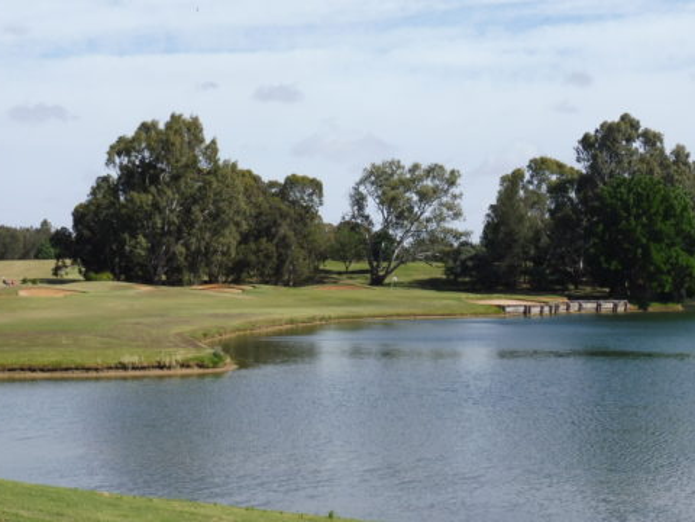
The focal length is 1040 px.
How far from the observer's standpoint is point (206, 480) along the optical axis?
26953 millimetres

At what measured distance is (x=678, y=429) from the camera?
115 ft

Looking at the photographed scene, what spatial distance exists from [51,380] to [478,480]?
2505 cm

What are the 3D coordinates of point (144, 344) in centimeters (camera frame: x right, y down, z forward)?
(-1064, 435, 5400)

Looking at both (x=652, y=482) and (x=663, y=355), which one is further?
(x=663, y=355)

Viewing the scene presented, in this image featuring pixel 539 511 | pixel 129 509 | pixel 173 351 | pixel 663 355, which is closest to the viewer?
pixel 129 509

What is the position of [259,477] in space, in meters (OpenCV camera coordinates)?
(-2.31, 5.72, 27.34)

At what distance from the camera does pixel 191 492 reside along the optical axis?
25699 mm

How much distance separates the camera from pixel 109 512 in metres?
19.9

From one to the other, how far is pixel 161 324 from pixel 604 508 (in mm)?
46526

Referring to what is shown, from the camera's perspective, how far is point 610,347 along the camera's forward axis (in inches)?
2618

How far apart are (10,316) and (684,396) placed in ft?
146

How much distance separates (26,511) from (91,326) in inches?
1721

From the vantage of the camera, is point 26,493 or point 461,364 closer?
point 26,493

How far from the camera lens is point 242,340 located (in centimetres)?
6776

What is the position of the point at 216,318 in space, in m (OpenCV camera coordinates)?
(-9.68, 4.23, 76.40)

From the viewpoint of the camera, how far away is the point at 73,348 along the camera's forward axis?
51.6 metres

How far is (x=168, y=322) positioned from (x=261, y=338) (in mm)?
6284

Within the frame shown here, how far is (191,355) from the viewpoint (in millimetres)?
50713

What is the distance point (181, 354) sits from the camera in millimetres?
50673

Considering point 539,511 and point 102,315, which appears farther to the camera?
point 102,315

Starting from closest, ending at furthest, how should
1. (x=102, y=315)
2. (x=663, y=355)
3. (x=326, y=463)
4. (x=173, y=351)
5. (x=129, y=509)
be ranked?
(x=129, y=509), (x=326, y=463), (x=173, y=351), (x=663, y=355), (x=102, y=315)

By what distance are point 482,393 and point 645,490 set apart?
17.0 metres
